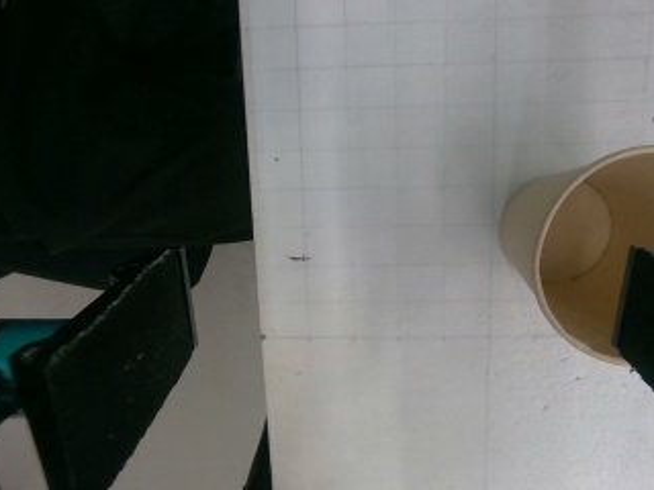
Question: Check if the spot at pixel [332, 364] is closer to camera than the spot at pixel [119, 33]. (yes/no)
Answer: Yes

Question: Can you tell if the spot at pixel [577, 339] is more than 0.2 m away from the camera? (yes/no)
Answer: No

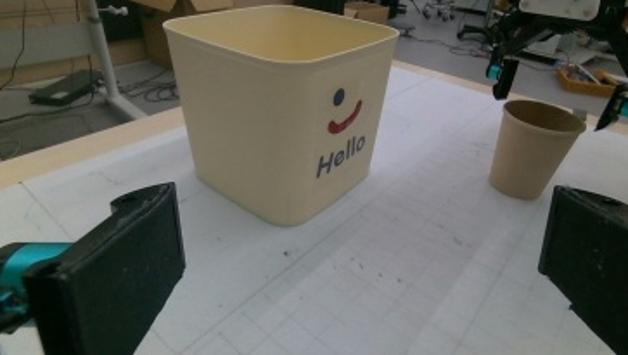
Question: Check if the spot at pixel [158, 85] is closer to camera than the spot at pixel [336, 101]. (yes/no)
Answer: No

Question: Can you tell if the spot at pixel [506, 172] is more than 0.9 m away from the camera? (yes/no)
Answer: No

